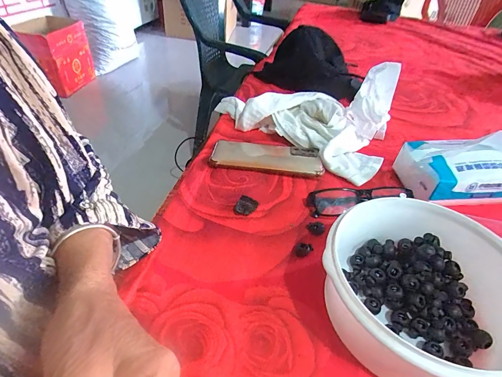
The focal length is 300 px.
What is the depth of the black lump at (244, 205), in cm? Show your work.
Edges: (250, 197), (239, 215)
Physical size parallel to the image plane ~ 2.6 cm
Size in the image = sqrt((250 - 239)**2 + (215 - 197)**2) = 21 px
Distance from the camera = focal length * physical size / size in the image = 300 * 2.6 / 21 = 37.1 cm
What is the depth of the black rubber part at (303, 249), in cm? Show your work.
Edges: (293, 249), (313, 249)
Physical size parallel to the image plane ~ 2.2 cm
Size in the image = 313 - 293 = 20 px
Distance from the camera = focal length * physical size / size in the image = 300 * 2.2 / 20 = 33.0 cm
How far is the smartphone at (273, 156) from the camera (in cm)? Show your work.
Edges: (212, 151), (322, 164)
Physical size parallel to the image plane ~ 16.9 cm
Size in the image = sqrt((322 - 212)**2 + (164 - 151)**2) = 111 px
Distance from the camera = focal length * physical size / size in the image = 300 * 16.9 / 111 = 45.7 cm
